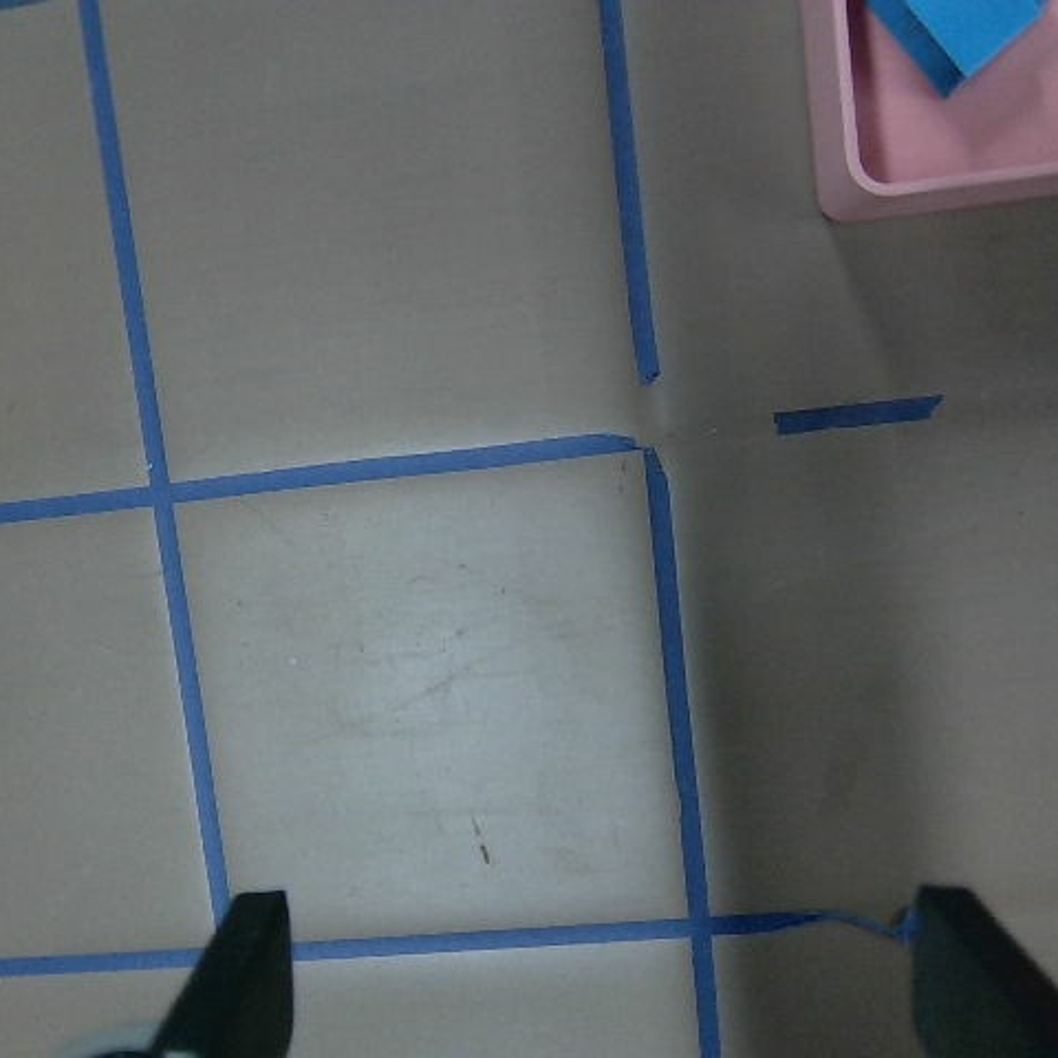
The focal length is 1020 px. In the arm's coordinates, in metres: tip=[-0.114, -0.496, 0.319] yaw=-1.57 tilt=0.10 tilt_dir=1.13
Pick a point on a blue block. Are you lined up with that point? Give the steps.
Blue block: pixel (951, 38)
Spot straight below the gripper: (620, 603)
Gap right in the picture ≈ 0.137 m
Gap up in the picture ≈ 0.234 m
Picture right, in the arm's axes = (cos(yaw), sin(yaw)) = (cos(-1.57), sin(-1.57)) = (0.001, -1.000)
Picture up, in the arm's axes = (-sin(yaw), cos(yaw)) = (1.000, 0.001)
Move = gap right × picture right + gap up × picture up = 0.137 × (0.001, -1.000) + 0.234 × (1.000, 0.001) = (0.234, -0.137) m
Goal = tip + move = (-0.114, -0.496) + (0.234, -0.137) = (0.120, -0.633) m
Distance to move = √(0.234² + (-0.137)²) = 0.271 m
Lined up (within 0.02 m)? 0.271 ≥ 0.02, so no
